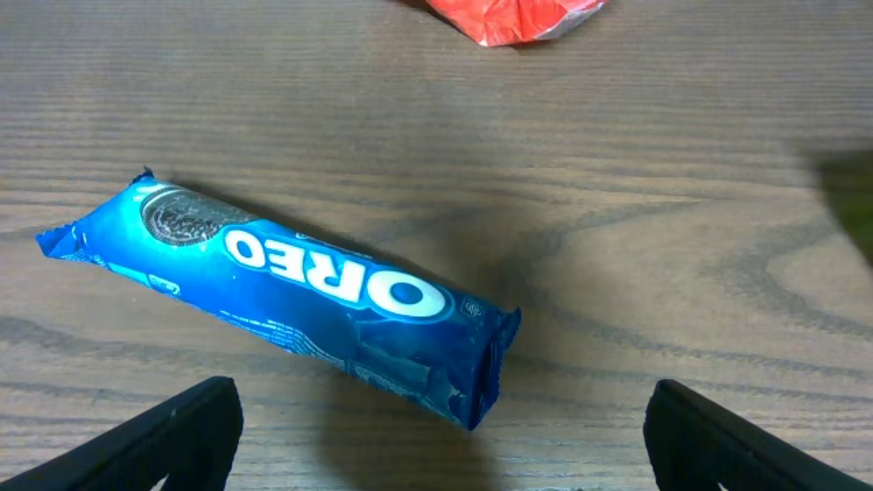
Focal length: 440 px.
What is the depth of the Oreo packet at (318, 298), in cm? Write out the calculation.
Physical size ≈ 16.9 cm
Endpoints: (98, 208), (498, 372)
Size in pixels = √((498 - 98)² + (372 - 208)²) = 432 px
Depth = focal length · physical size / size in pixels = 440 · 16.9 / 432 = 17.2 cm
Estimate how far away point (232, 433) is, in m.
0.09
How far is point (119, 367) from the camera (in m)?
0.19
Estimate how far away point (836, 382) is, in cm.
18.6
